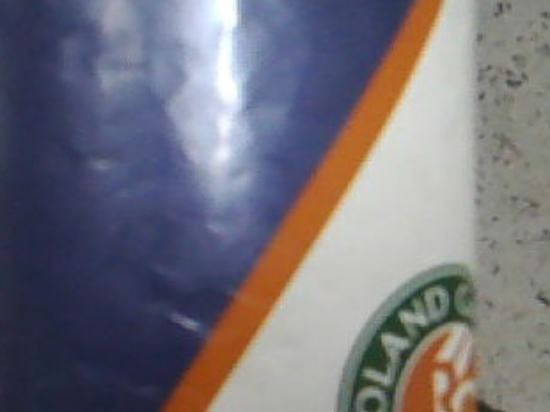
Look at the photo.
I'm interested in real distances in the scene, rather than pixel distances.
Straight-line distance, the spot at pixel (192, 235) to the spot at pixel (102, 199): 0.9 centimeters.
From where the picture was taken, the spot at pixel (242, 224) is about 7.7 centimeters away.
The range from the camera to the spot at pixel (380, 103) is 7.9 centimeters.
